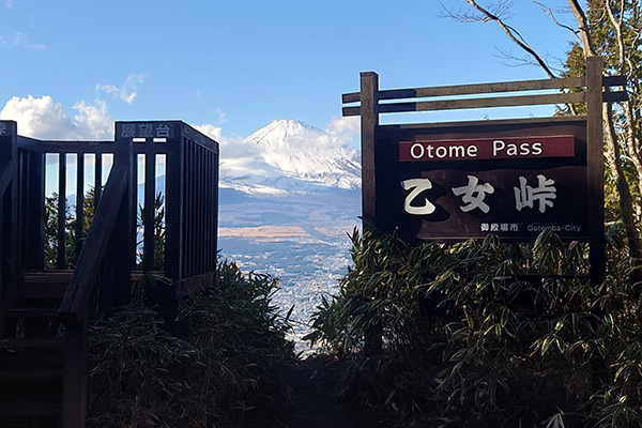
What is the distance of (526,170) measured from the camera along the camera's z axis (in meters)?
6.20

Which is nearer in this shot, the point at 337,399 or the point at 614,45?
the point at 337,399

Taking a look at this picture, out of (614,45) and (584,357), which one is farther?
(614,45)

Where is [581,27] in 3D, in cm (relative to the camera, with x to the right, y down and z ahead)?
(361, -259, 872)

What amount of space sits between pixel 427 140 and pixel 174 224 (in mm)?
2603

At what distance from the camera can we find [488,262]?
5.99m

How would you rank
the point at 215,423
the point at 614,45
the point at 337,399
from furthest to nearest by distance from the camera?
the point at 614,45 > the point at 337,399 > the point at 215,423

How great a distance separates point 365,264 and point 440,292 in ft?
2.61

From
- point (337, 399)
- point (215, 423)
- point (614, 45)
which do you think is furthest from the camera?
point (614, 45)

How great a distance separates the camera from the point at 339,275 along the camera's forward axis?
671cm

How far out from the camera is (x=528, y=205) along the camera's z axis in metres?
6.16

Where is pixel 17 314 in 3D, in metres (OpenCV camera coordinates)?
(-2.58, 0.85, 5.36)

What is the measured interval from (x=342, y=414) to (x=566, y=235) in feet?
8.96

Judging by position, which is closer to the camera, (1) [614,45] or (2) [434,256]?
(2) [434,256]

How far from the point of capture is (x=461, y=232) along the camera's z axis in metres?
6.22

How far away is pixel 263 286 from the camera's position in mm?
7219

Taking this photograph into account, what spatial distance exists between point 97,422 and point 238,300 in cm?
216

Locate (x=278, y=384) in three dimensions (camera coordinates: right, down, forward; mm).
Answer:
(-410, 1657, 6109)

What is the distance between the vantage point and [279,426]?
5.54 m

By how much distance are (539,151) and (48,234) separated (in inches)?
234

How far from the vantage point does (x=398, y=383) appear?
573cm

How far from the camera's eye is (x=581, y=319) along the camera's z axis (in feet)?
18.3

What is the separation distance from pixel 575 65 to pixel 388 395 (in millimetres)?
11627
